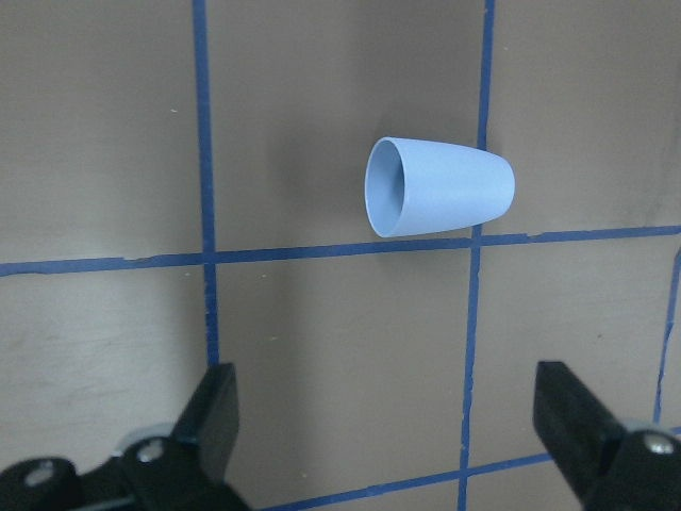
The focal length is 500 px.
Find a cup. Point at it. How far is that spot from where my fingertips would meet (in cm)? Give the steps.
Where the fingertips would meet: at (385, 374), depth: about 15.9 cm
Cup: at (427, 186), depth: about 36.5 cm
Ahead = object depth - fingertip depth = 36.5 - 15.9 = 20.6 cm
Right of the fingertips: about 4.6 cm
Down from the fingertips: about -8.8 cm
Straight-line distance = sqrt(ahead^2 + right^2 + down^2) = sqrt(20.6^2 + 4.6^2 + (-8.8)^2) = 22.9 cm
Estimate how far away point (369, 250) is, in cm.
44.2
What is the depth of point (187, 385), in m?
0.420
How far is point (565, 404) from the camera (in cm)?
12.2
